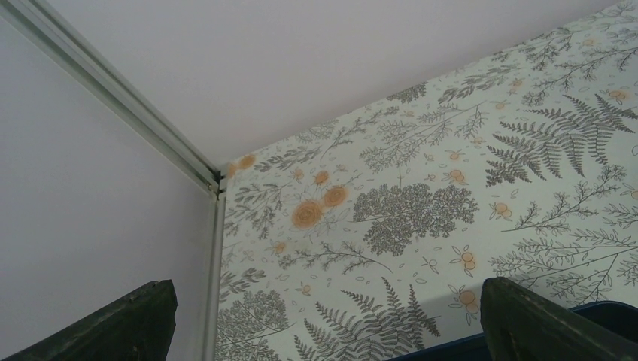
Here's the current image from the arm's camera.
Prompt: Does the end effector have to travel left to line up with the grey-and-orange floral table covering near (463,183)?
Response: no

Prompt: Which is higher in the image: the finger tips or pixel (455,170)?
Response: pixel (455,170)

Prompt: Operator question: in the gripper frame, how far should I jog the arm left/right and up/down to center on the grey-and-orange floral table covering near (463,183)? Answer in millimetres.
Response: right: 147mm, down: 78mm

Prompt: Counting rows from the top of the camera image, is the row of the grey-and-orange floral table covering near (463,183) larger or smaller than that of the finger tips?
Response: smaller

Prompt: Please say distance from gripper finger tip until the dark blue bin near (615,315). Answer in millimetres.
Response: 214mm

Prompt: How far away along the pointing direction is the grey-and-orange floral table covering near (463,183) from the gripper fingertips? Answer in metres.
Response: 0.240m

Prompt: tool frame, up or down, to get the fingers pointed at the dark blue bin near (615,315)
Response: down

